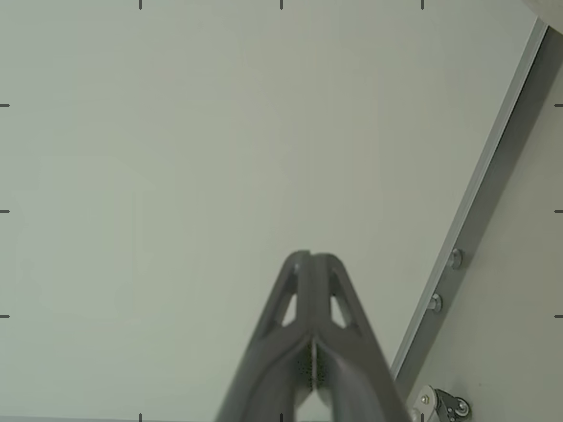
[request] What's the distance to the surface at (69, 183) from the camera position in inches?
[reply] 26.0
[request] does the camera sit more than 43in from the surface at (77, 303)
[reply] no
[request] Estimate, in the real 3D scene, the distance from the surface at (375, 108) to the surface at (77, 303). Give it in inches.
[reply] 21.7
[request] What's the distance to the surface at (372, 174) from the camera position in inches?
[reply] 27.9
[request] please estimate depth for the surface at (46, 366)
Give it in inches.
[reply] 31.5
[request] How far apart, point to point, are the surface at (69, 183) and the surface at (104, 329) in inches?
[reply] 10.4
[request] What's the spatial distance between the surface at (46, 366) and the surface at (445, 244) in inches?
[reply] 28.0
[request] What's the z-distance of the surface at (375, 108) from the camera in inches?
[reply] 26.0
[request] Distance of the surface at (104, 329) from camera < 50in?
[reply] yes
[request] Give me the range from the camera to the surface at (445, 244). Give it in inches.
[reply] 30.8
